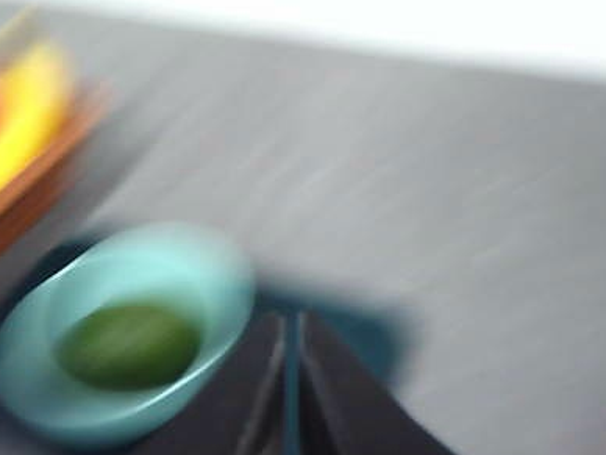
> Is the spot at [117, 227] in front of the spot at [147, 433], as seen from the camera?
No
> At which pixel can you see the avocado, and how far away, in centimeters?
[130, 344], 39.4 centimetres
